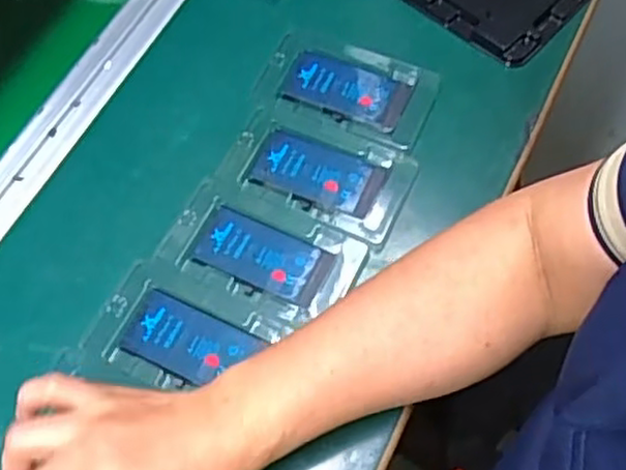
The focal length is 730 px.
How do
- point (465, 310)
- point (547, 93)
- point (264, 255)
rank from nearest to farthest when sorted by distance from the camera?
1. point (465, 310)
2. point (264, 255)
3. point (547, 93)

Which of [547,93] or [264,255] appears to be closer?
[264,255]

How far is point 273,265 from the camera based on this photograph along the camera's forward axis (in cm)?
48.3

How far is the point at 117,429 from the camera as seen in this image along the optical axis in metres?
0.360

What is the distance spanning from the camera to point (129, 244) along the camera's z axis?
1.606 ft

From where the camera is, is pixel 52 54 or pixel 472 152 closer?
pixel 472 152

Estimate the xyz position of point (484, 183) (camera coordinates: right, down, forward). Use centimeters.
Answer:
(11.9, -3.5, 51.1)

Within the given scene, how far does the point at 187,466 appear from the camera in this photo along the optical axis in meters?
0.363

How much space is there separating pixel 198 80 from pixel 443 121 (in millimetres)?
189

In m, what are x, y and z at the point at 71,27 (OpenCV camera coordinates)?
(-0.205, -0.177, 0.625)

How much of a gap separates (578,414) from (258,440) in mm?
160

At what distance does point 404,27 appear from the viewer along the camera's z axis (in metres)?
0.572

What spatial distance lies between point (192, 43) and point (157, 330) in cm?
24.1

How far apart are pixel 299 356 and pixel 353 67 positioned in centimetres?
24.7

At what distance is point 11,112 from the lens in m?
0.595

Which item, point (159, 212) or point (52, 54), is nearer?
point (159, 212)

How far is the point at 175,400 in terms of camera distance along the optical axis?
0.390m

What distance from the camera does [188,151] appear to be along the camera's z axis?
0.525 metres

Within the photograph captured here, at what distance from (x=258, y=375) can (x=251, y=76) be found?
0.256 meters

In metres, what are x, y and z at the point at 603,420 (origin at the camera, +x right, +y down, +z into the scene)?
(0.114, 0.073, 0.288)

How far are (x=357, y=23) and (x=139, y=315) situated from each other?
0.283 meters

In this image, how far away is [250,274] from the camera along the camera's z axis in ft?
1.581

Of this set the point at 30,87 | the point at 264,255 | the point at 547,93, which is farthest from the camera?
the point at 30,87
